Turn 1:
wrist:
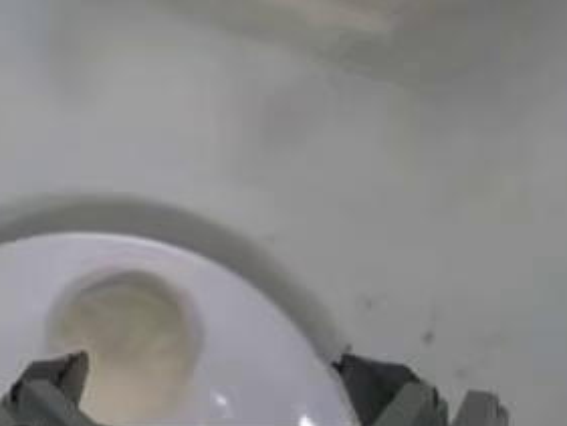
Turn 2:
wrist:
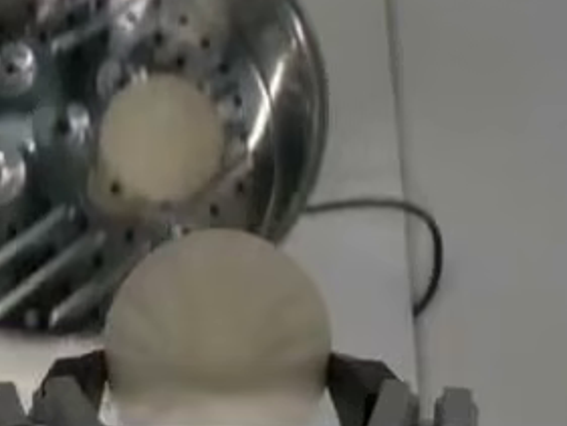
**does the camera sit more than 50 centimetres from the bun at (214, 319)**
no

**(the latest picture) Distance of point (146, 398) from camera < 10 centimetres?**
no

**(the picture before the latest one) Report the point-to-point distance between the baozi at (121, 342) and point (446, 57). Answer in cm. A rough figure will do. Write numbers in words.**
twenty-eight centimetres

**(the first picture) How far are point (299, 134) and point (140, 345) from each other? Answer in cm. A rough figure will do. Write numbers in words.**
sixteen centimetres

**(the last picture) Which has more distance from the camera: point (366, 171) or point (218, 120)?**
point (366, 171)

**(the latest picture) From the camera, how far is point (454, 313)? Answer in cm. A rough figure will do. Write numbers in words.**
sixty-one centimetres

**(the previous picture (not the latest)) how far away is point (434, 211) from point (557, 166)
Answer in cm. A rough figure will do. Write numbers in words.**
ten centimetres

